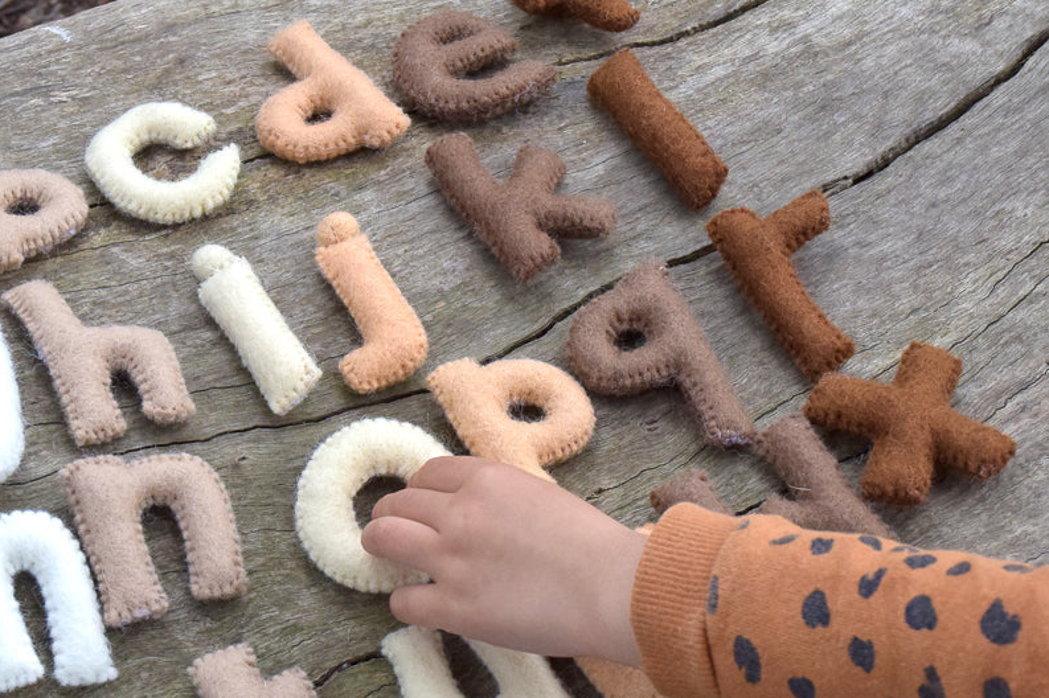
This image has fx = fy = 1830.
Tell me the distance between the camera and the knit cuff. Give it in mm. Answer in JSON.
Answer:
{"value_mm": 534}
